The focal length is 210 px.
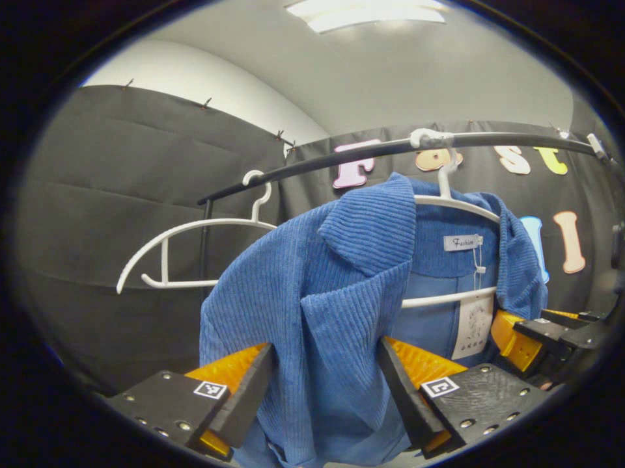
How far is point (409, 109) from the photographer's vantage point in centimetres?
182.4

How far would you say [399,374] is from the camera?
73mm

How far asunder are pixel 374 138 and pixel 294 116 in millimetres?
1294

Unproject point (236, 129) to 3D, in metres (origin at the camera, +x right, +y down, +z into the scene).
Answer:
(-0.480, -0.750, 1.092)

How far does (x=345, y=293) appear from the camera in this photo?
114 millimetres

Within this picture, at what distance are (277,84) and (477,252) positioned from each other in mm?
2433

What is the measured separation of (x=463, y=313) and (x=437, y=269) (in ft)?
0.24

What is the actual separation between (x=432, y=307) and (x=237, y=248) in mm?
975

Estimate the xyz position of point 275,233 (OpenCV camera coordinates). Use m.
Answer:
(-0.027, 0.000, 0.148)

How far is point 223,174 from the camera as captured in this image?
1.01m

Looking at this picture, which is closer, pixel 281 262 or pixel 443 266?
pixel 281 262

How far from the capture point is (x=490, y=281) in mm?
169

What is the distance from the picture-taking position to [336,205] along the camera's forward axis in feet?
0.49

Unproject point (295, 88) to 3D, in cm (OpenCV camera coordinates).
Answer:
(-19.5, -180.0, 172.4)

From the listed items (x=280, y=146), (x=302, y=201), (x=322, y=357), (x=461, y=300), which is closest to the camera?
(x=322, y=357)

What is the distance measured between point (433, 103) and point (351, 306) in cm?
262.4

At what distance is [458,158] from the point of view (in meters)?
0.74

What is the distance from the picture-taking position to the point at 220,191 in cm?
40.2

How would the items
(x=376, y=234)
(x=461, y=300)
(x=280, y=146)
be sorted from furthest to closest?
1. (x=280, y=146)
2. (x=461, y=300)
3. (x=376, y=234)

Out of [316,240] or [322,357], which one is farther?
[316,240]

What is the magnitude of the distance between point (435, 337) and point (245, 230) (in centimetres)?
102.7

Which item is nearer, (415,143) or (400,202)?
(400,202)

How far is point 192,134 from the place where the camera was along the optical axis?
0.87 m
